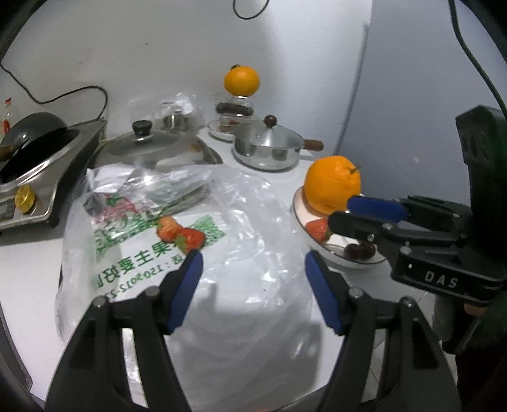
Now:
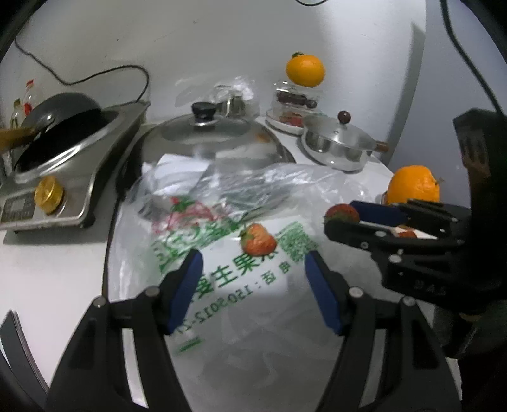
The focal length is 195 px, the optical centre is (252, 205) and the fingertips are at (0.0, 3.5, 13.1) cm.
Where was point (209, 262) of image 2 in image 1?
[134, 248]
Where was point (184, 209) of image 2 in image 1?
[114, 204]
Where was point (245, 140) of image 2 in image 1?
[180, 150]
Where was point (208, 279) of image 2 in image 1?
[132, 260]
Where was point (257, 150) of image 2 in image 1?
[187, 158]
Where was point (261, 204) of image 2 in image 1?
[172, 200]
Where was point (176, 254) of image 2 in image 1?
[110, 240]
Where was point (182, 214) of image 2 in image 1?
[114, 208]
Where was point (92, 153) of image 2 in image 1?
[57, 167]
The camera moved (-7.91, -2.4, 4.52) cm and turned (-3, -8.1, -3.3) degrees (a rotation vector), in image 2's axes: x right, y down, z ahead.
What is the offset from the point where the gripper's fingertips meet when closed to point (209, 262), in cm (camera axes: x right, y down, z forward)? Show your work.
Same point in image 1: (134, 248)
Lens distortion: too large to triangulate
Depth: about 19.3 cm
Right of the camera: about -4.5 cm
Down from the camera: about 6.0 cm
Offset = (right, down, depth) - fingertips = (-4.5, 6.0, 19.3) - (0.0, 3.5, 13.1) = (-4.5, 2.5, 6.2) cm
If I closed now, would that point be between the fingertips? no
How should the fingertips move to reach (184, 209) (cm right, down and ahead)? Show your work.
Same point in image 1: (114, 204)
Lens distortion: too large to triangulate
Depth: about 18.8 cm
Right of the camera: about -6.9 cm
Down from the camera: about 0.4 cm
Offset = (right, down, depth) - fingertips = (-6.9, 0.4, 18.8) - (0.0, 3.5, 13.1) = (-6.9, -3.1, 5.7) cm
If I closed now, would that point be between the fingertips? no
